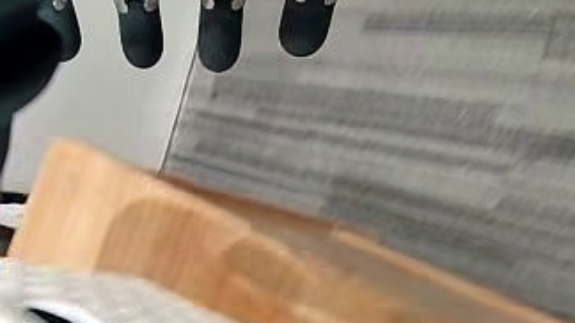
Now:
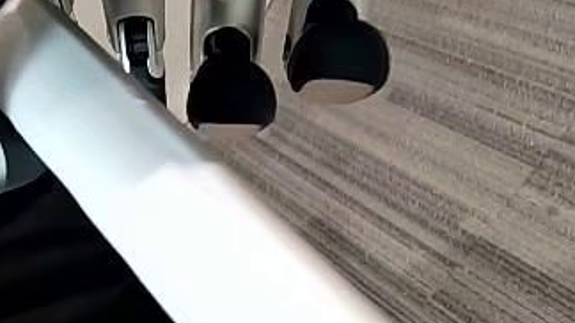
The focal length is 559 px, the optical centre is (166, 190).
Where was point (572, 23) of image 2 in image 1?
out of view
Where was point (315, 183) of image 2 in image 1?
[324, 143]
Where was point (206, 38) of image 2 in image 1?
moved
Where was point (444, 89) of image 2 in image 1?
out of view
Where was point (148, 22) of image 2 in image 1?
on the gripper
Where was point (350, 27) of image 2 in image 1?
moved
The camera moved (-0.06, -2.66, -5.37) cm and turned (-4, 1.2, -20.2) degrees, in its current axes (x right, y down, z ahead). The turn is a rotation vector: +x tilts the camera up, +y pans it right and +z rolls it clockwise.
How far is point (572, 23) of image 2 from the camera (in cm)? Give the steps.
Match in image 1: out of view, so can't triangulate
Depth ~ 60.8 cm
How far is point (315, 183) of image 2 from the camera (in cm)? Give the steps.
Match in image 1: (324, 143)
Lens distortion: small
Corrected for the turn = (324, 143) rotated by (4, -1.2, 20.2) degrees = (326, 160)
Disparity in y = 160 - 183 = -23 px
Pixels from centre = 160 - 190 = -30 px
Depth = (focal length * move down - pixels from centre * move ahead) / disparity = (559 * (-2.66) - (-30) * (-5.37)) / (-23) = (-1486.94 - 161.1) / (-23) = -1648.04 / (-23) = 71.7 cm
